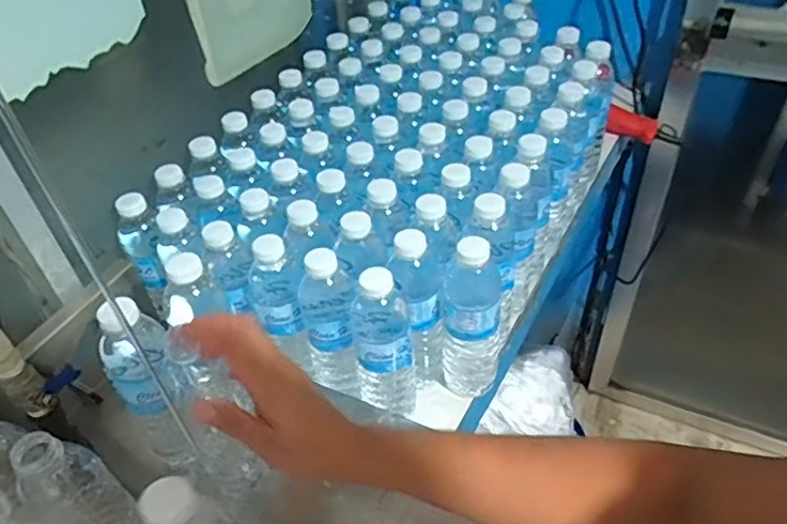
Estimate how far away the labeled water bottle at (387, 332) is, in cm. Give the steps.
Opposite edges: (372, 266), (392, 414)
True span ~ 15.5 cm
Span in pixels = sqrt((392 - 372)**2 + (414 - 266)**2) = 149 px
Focal length ~ 620 px
Distance from the camera = focal length * true span / span in pixels = 620 * 15.5 / 149 = 64.5 cm
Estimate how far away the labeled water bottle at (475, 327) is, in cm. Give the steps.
Opposite edges: (471, 235), (471, 399)
True span ~ 17.6 cm
Span in pixels = 399 - 235 = 164 px
Distance from the camera = focal length * true span / span in pixels = 620 * 17.6 / 164 = 66.5 cm
